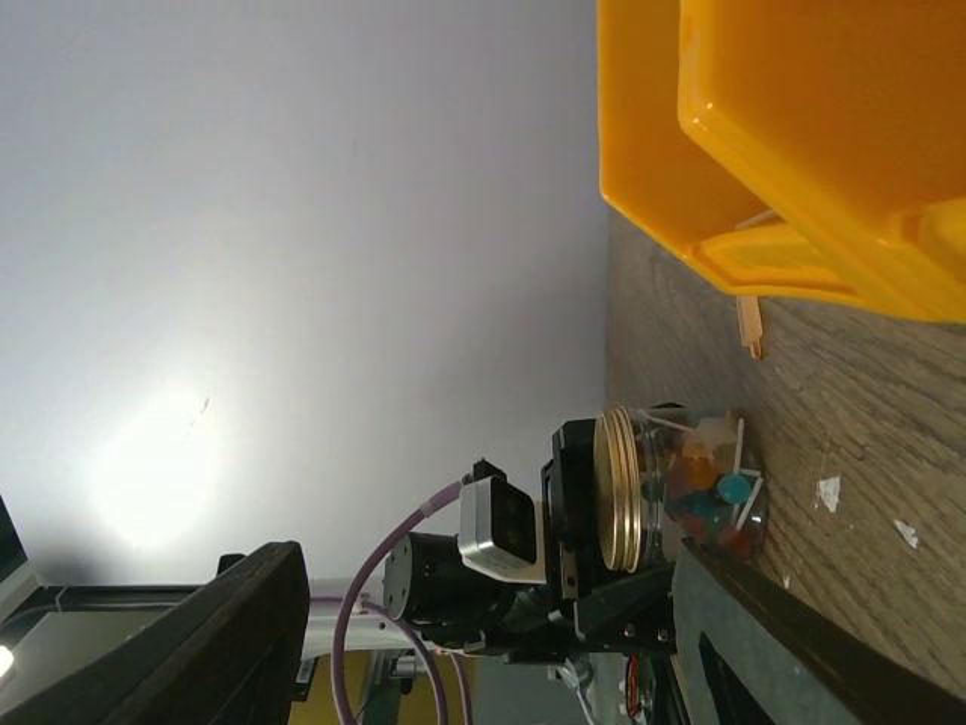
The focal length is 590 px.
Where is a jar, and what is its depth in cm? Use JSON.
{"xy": [679, 472], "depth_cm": 28.3}
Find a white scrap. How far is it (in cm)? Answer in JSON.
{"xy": [903, 527], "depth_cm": 17.3}
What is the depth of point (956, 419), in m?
0.151
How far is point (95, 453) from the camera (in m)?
0.870
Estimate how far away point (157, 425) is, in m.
0.850
